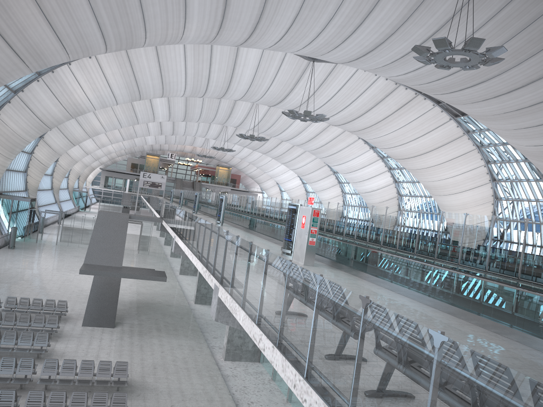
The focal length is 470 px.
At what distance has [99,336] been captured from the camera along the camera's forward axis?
20.3 metres

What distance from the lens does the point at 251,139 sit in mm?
56701

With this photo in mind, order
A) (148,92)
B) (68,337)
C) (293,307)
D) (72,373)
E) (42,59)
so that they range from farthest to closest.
(148,92) > (42,59) > (68,337) > (72,373) > (293,307)

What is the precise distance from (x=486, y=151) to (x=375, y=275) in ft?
126

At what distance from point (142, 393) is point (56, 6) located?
1687 centimetres

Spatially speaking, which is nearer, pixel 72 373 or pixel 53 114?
pixel 72 373

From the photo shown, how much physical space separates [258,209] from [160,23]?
1290cm

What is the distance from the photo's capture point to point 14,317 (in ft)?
62.2

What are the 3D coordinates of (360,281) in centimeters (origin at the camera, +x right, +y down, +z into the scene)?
(243, 212, 1280)

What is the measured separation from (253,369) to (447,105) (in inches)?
1281

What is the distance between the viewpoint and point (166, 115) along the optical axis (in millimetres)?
60022

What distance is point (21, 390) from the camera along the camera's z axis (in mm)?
14315

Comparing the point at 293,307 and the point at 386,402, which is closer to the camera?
the point at 386,402

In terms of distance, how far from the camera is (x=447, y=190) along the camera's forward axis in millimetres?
51687

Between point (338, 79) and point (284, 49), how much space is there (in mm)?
12273

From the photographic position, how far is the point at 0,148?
3851 cm

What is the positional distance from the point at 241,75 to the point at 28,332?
29631mm

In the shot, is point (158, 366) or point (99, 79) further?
point (99, 79)

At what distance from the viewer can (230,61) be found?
1552 inches

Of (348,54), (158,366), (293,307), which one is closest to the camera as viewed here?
(293,307)

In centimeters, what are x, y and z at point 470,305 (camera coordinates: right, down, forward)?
(392, 201, 925)

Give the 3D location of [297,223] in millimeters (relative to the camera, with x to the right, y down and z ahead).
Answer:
(880, 698, 16086)

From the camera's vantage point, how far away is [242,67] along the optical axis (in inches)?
1585
